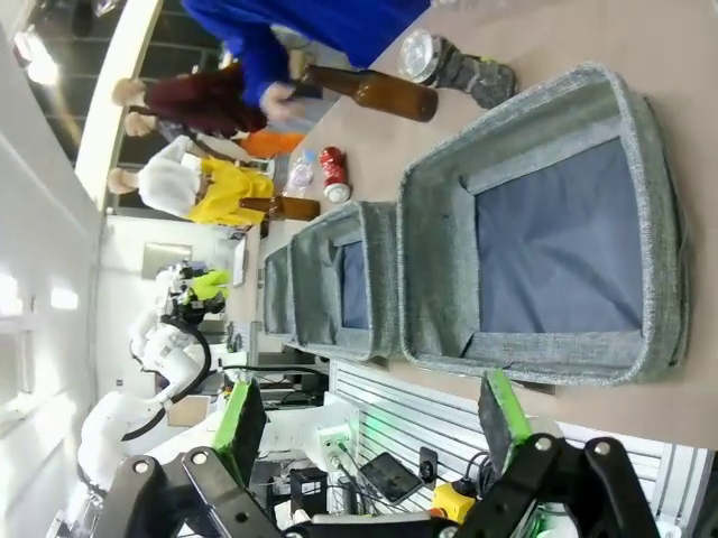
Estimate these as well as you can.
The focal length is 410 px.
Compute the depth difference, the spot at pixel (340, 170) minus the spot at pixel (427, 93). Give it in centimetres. about 27.5 centimeters
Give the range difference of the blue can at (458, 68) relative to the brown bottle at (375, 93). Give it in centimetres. about -14.6 centimeters
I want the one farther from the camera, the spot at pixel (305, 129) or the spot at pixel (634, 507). the spot at pixel (305, 129)
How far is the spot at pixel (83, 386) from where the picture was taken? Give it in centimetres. about 427.9 centimeters
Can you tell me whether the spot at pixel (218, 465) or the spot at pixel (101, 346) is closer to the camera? the spot at pixel (218, 465)
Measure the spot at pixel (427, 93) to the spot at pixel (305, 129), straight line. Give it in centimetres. about 197.2 centimeters
